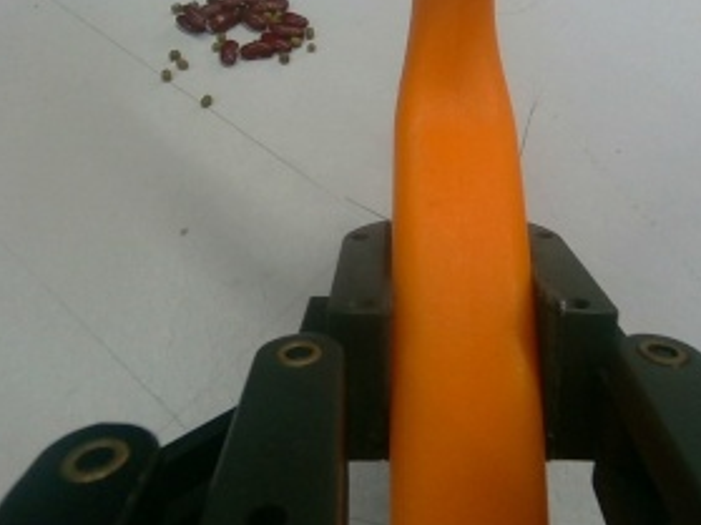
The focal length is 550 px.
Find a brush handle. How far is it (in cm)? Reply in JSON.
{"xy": [458, 247], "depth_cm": 8.9}
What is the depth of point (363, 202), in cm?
21.0
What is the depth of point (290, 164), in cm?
21.8
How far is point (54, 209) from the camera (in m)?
0.201
